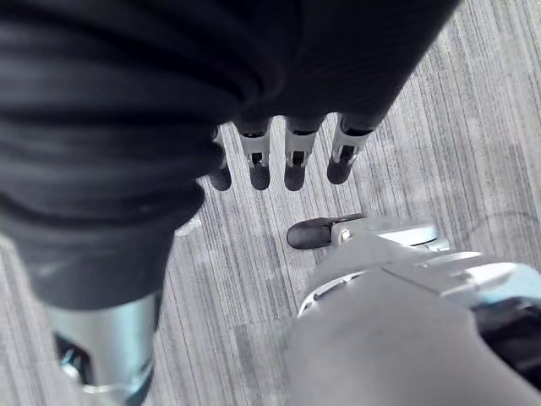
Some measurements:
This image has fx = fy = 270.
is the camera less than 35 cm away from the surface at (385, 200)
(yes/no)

No

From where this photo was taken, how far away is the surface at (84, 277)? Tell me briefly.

About 6.5 cm.

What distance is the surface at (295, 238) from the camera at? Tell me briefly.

Somewhere near 59.5 cm.

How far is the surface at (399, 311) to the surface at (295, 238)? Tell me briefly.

roughly 46.9 cm

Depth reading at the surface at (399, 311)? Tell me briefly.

12.6 cm from the camera.

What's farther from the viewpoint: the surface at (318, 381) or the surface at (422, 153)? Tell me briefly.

The surface at (422, 153), it's more distant.

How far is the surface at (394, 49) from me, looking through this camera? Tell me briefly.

Depth: 7.2 cm.

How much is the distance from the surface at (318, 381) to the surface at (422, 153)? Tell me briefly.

61.7 cm

